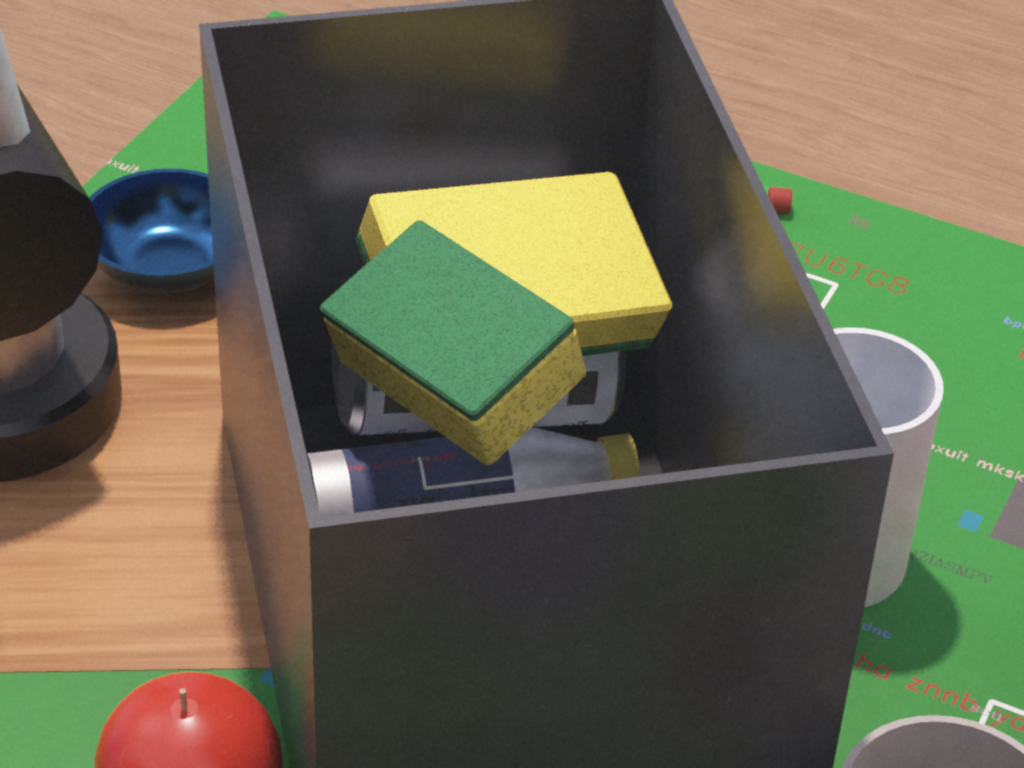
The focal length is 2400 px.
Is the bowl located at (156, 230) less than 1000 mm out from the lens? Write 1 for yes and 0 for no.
0
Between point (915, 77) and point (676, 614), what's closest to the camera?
point (676, 614)
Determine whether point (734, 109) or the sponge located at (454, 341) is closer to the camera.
sponge located at (454, 341)
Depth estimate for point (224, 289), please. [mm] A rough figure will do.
1028
